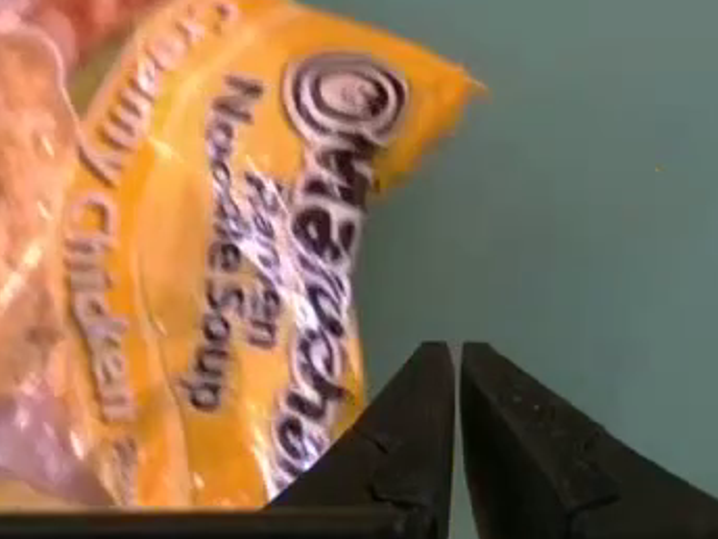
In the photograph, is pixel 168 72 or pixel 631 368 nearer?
pixel 168 72

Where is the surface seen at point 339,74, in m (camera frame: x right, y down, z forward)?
(-0.004, -0.037, 0.128)

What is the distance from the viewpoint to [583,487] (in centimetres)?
6.1

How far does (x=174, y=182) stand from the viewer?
0.438ft

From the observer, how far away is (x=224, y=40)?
132 mm

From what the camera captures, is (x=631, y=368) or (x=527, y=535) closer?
(x=527, y=535)

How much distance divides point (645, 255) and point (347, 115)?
10.1 centimetres

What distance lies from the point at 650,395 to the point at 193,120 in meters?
0.138

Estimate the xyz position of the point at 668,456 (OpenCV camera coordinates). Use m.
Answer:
(0.086, 0.052, 0.183)

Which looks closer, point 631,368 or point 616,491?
point 616,491

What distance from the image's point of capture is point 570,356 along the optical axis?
18.2 cm

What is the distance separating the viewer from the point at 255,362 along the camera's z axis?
0.129m

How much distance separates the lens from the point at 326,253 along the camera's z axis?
0.126 metres

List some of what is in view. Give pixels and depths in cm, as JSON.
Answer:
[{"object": "loose yellow packet", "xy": [140, 226], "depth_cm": 13.5}]

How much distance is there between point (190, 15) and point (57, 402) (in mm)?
82

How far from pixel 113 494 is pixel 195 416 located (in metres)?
0.023

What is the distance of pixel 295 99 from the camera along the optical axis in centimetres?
12.8

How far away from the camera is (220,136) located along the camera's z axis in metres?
0.131
